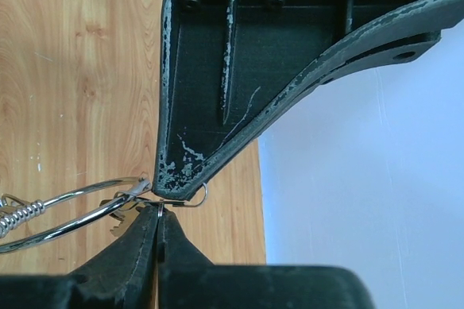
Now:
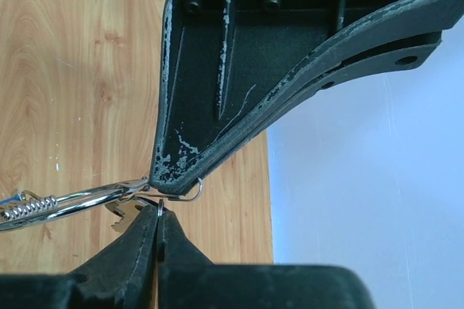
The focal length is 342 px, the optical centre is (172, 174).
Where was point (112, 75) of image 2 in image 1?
[95, 69]
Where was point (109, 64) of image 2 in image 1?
[91, 57]
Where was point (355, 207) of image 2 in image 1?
[347, 198]
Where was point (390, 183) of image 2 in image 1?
[381, 173]
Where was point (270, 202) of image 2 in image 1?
[261, 195]
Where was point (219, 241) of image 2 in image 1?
[210, 236]
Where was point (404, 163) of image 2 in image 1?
[395, 152]
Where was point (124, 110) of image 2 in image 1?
[108, 105]
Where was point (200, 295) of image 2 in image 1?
on the gripper
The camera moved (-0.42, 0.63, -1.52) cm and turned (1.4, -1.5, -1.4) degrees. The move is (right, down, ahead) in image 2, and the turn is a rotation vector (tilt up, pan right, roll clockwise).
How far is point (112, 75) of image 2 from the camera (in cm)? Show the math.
Match in image 1: (95, 69)
Lens distortion: small
Without the rotation = (95, 69) rotated by (-1.4, 1.5, 1.4) degrees = (107, 77)
Shift in x = 107 - 112 = -5 px, too small to triangulate
Estimated depth: about 47.4 cm
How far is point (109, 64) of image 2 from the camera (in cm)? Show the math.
Match in image 1: (91, 57)
Lens distortion: small
Without the rotation = (91, 57) rotated by (-1.4, 1.5, 1.4) degrees = (104, 65)
Shift in x = 104 - 109 = -5 px, too small to triangulate
Estimated depth: about 47.2 cm
